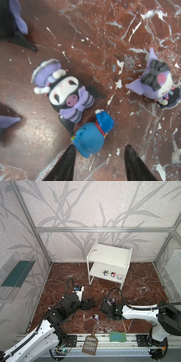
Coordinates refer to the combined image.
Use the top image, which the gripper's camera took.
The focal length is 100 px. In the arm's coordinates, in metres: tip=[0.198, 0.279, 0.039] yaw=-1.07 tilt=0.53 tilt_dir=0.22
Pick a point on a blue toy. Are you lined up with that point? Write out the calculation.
Blue toy: pixel (92, 139)
Where the gripper would land: (96, 146)
Offset right in the image: about -0.005 m
Offset up in the image: about 0.006 m
Image right, in the arm's axes = (cos(yaw), sin(yaw)) = (cos(-1.07), sin(-1.07)) = (0.480, -0.877)
Image up, in the arm's axes = (-sin(yaw), cos(yaw)) = (0.877, 0.480)
Move = offset right * image right + offset up * image up = -0.005 * (0.480, -0.877) + 0.006 * (0.877, 0.480) = (0.003, 0.007) m
Target = tip + move = (0.198, 0.279) + (0.003, 0.007) = (0.201, 0.286) m
Length of the move = sqrt(0.003^2 + 0.007^2) = 0.008 m
Lined up (within 0.02 m)? 0.008 < 0.02, so yes
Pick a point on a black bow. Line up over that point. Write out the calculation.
Black bow: pixel (157, 84)
Where the gripper would land: (96, 146)
Offset right in the image: about 0.062 m
Offset up in the image: about 0.057 m
Image right, in the arm's axes = (cos(yaw), sin(yaw)) = (cos(-1.07), sin(-1.07)) = (0.480, -0.877)
Image up, in the arm's axes = (-sin(yaw), cos(yaw)) = (0.877, 0.480)
Move = offset right * image right + offset up * image up = 0.062 * (0.480, -0.877) + 0.057 * (0.877, 0.480) = (0.080, -0.027) m
Target = tip + move = (0.198, 0.279) + (0.080, -0.027) = (0.278, 0.252) m
Length of the move = sqrt(0.080^2 + (-0.027)^2) = 0.084 m
Lined up already (within 0.02 m)? 0.084 >= 0.02, so no
